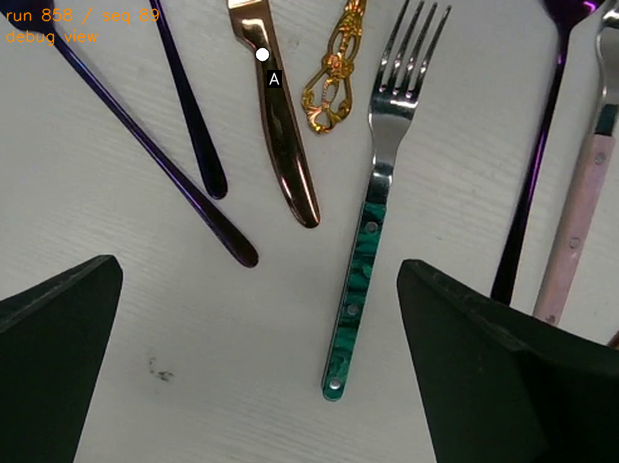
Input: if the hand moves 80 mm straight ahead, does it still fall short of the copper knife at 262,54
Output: yes
